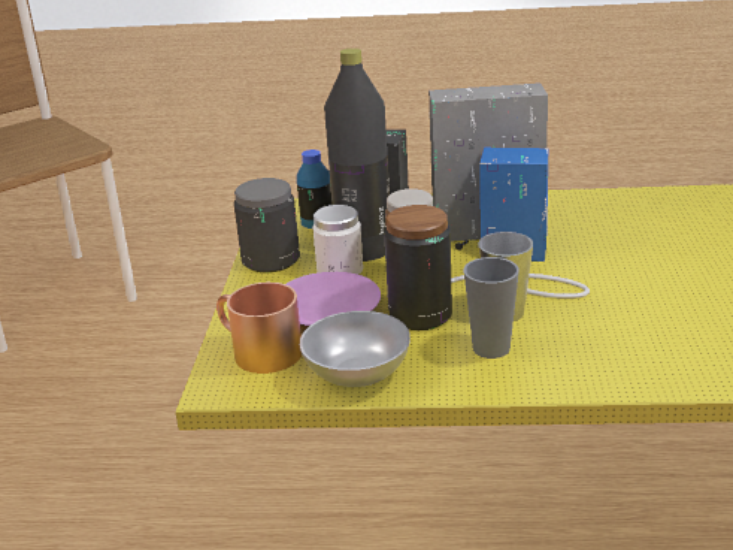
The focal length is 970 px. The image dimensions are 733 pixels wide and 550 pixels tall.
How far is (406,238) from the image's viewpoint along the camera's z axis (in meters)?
1.212

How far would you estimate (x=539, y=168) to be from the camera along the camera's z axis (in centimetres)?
135.5

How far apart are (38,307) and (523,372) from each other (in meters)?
1.958

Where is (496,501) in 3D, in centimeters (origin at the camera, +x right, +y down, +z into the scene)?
(26.0, 45.3, 194.7)

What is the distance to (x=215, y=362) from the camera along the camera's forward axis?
1.239 meters

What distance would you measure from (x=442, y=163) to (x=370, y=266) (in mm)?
188

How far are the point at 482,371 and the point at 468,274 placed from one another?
0.120 m

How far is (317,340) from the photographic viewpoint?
1.215 metres

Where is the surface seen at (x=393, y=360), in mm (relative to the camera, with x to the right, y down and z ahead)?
(31, 100, 1133)

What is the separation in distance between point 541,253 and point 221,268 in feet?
5.424

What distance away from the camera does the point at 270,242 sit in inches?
55.80

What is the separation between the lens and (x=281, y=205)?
1405 mm

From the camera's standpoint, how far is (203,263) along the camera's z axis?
2952mm

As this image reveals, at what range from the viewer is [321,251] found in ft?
4.556

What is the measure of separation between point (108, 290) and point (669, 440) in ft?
5.339

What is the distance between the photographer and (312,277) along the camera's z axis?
1387 mm

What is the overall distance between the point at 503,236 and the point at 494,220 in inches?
5.02

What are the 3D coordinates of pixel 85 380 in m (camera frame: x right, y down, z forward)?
(-0.701, 0.262, 2.426)
